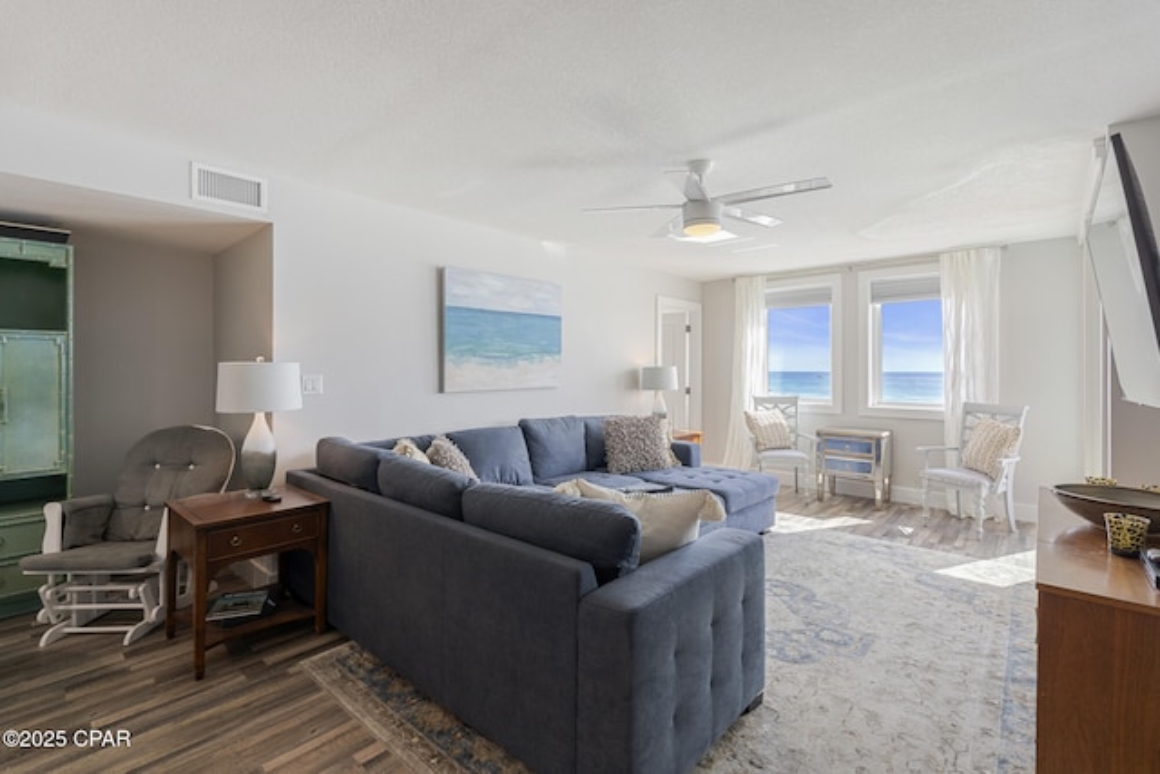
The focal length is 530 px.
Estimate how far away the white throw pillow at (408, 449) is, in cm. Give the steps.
Edges: (391, 448), (430, 460)
Actual size: about 23.5 cm
Apparent size = sqrt((430 - 391)^2 + (460 - 448)^2) = 41 px
Distance from the camera = focal length * actual size / apparent size = 530 * 23.5 / 41 = 303.8 cm
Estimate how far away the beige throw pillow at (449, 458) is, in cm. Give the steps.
Edges: (426, 456), (477, 476)
Actual size: about 33.9 cm
Apparent size = sqrt((477 - 426)^2 + (476 - 456)^2) = 55 px
Distance from the camera = focal length * actual size / apparent size = 530 * 33.9 / 55 = 326.7 cm
